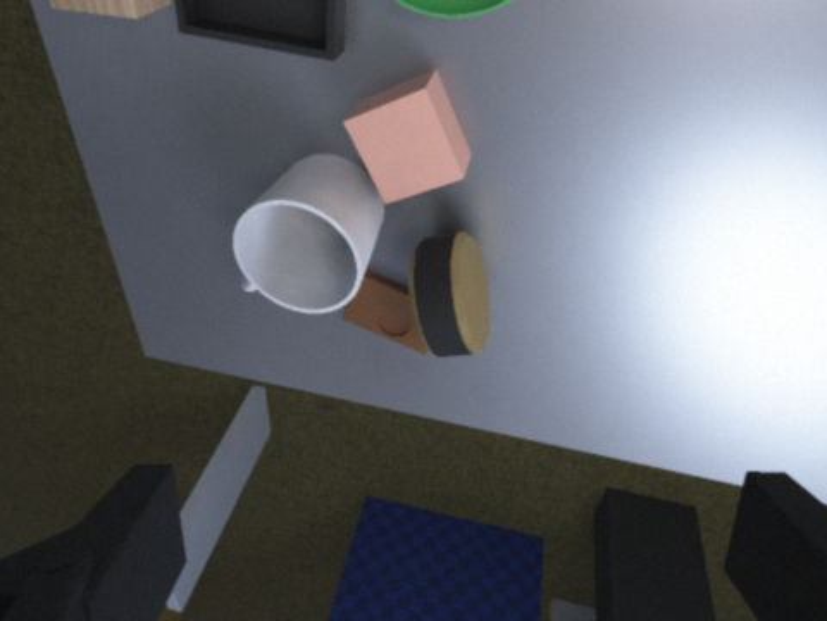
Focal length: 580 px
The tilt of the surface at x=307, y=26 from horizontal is 1 deg.
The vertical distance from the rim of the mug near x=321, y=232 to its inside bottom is 6.9 cm.
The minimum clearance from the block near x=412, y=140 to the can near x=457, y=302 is 3.3 cm.
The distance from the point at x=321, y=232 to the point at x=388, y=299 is 7.5 cm.
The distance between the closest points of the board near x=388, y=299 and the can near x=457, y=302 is 1.2 cm.
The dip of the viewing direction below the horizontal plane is 49 deg.
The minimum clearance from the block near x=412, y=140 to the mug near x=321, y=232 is 1.4 cm.
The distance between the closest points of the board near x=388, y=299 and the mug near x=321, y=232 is 1.9 cm.
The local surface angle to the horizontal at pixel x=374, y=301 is 0 deg.
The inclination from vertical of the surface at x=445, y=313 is 69 deg.
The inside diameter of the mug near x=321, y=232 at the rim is 8.1 cm.
